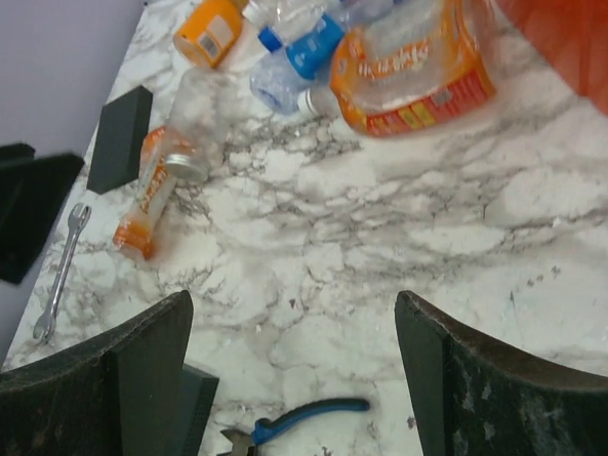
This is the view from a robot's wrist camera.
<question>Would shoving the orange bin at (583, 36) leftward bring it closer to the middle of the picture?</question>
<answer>yes</answer>
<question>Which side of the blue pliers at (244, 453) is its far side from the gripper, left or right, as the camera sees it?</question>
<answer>left</answer>
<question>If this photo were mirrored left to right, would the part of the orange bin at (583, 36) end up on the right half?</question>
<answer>no</answer>
